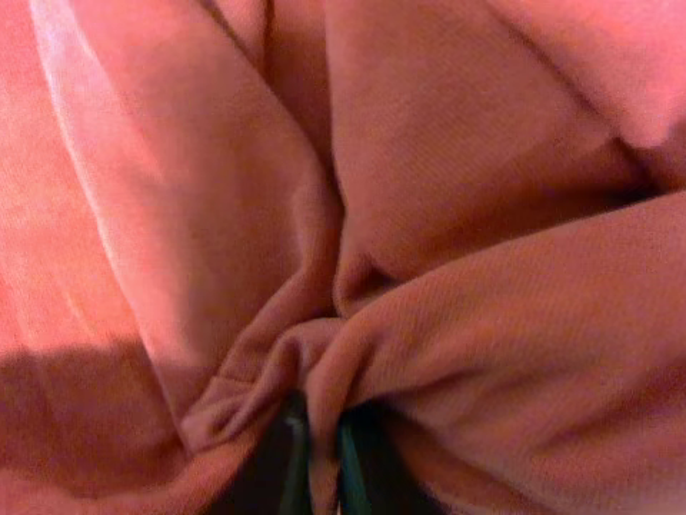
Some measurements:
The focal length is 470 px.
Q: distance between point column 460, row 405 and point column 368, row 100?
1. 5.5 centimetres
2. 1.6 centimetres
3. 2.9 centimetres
1

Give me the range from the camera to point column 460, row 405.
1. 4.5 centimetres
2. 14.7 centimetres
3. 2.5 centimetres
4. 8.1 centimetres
4

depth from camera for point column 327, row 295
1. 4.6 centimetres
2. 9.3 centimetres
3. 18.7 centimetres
2

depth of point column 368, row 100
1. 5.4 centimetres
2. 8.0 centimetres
2

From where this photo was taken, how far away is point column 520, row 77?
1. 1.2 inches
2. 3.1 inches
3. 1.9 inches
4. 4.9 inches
2

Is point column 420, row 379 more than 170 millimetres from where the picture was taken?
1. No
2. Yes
1

